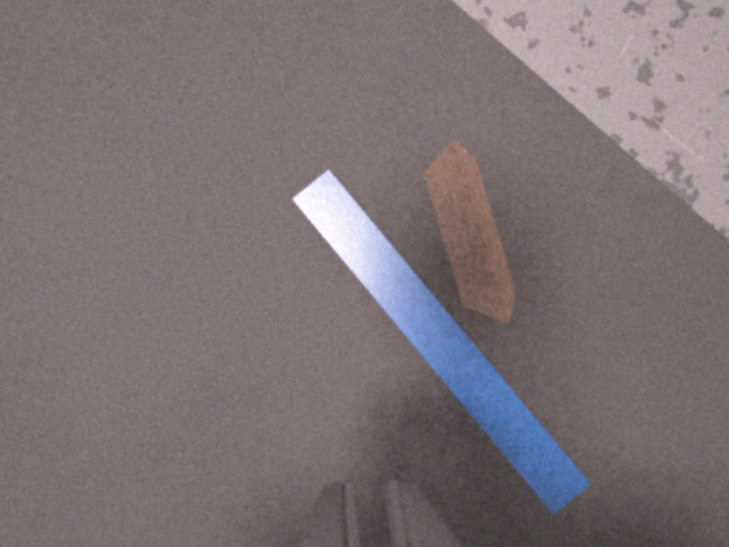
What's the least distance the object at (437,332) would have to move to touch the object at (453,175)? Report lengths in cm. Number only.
0.6
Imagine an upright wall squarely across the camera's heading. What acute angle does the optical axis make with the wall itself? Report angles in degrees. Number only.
2
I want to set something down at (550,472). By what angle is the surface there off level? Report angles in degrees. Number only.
0
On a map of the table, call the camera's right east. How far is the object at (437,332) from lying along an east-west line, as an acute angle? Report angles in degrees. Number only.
50
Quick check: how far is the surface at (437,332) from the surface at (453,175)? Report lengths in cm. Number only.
6.9
